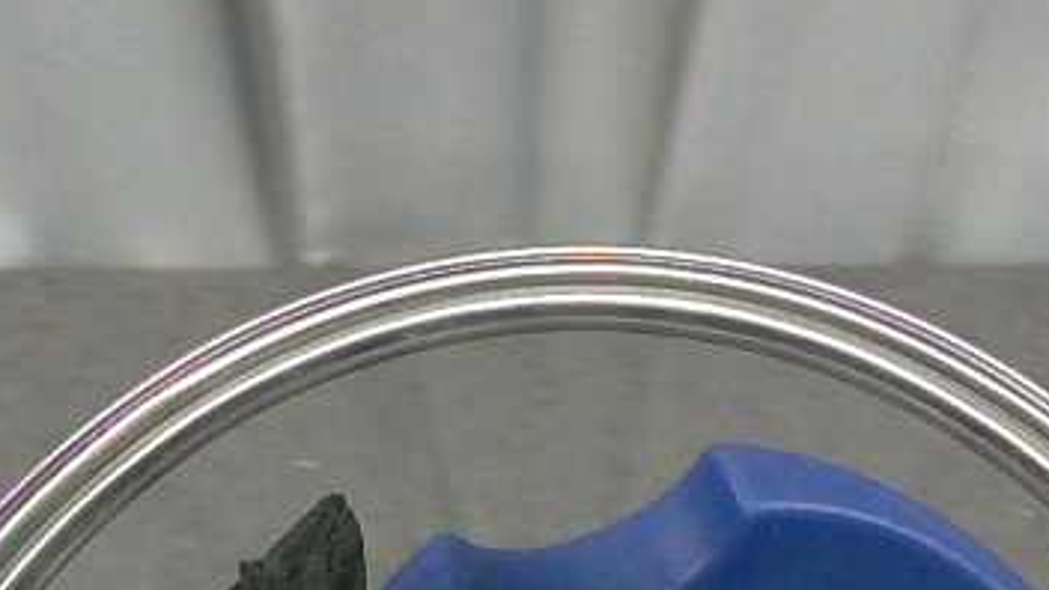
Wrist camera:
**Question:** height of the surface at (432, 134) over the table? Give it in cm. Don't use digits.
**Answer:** six centimetres

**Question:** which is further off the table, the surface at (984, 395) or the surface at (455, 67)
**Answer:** the surface at (984, 395)

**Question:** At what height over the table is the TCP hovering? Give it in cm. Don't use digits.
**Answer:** twenty-one centimetres

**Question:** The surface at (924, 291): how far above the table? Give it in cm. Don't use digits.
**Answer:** zero centimetres

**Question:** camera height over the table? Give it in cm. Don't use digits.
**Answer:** twenty-nine centimetres

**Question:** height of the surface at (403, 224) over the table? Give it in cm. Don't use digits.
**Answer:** two centimetres

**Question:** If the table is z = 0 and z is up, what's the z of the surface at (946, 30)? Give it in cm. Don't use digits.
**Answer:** ten centimetres

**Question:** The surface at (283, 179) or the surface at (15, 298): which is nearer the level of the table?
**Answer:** the surface at (15, 298)

